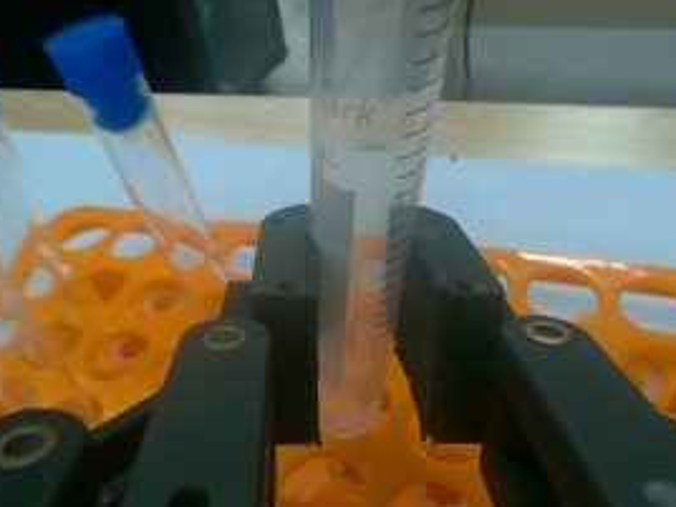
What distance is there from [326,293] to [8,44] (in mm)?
1295

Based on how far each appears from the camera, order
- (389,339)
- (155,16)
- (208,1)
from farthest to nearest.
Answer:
(208,1), (155,16), (389,339)

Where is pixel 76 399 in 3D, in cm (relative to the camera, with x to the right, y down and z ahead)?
(-6.5, 3.6, 13.2)

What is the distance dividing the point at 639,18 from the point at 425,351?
1.471 meters

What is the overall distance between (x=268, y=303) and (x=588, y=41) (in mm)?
1909

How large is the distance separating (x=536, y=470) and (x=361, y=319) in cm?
3.4

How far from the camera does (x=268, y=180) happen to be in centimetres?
29.6

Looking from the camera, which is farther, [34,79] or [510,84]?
[510,84]

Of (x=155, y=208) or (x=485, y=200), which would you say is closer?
(x=155, y=208)

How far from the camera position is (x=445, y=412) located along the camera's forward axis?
0.083 meters

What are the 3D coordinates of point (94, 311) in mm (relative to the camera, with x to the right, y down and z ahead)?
(-73, 17, 160)

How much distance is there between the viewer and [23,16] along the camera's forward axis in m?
1.114

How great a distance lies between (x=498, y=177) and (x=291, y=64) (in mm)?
1890

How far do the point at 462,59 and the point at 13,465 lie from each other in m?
1.545

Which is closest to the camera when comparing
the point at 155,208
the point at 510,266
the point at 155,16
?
the point at 155,208

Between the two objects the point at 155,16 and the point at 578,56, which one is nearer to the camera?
the point at 155,16

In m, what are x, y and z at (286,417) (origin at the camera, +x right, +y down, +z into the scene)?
(-0.008, 0.024, 0.081)

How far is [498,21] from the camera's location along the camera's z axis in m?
1.352

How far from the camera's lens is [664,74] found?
1.746 metres

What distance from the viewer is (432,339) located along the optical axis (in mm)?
81

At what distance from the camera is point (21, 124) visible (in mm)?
436

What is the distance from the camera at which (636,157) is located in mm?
306

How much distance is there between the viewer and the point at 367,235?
0.080m
